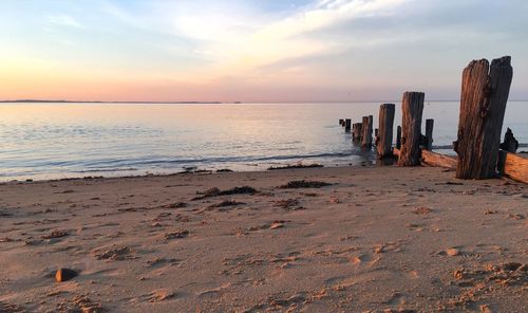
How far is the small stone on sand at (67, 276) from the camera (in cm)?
332.6
